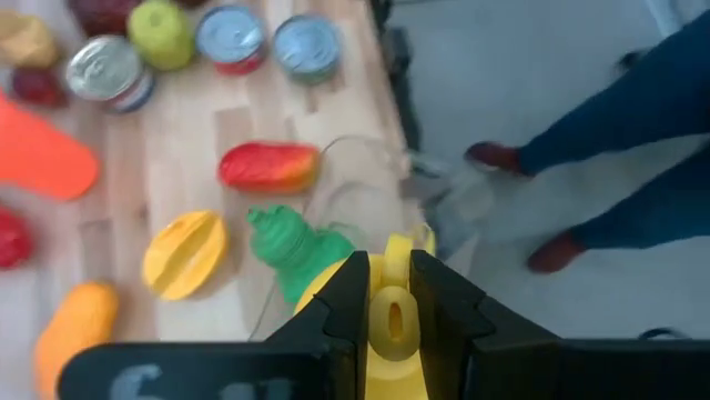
Quick one: depth of point (x=295, y=336)? -> about 6 cm
depth of point (x=529, y=22) -> about 157 cm
Estimate the distance between the camera and point (x=108, y=240). -> about 42 cm
